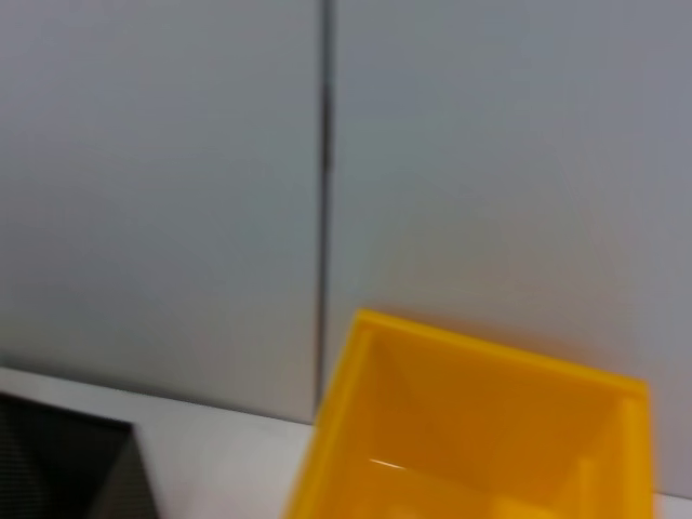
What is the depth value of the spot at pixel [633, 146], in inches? 11.2in
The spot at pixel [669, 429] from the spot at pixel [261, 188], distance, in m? 0.286m
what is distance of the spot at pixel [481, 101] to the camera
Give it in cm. 28.2cm
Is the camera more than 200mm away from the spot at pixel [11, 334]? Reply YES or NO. YES
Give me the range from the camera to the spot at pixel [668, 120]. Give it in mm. 275mm
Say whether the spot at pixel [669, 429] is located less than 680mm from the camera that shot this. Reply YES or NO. YES
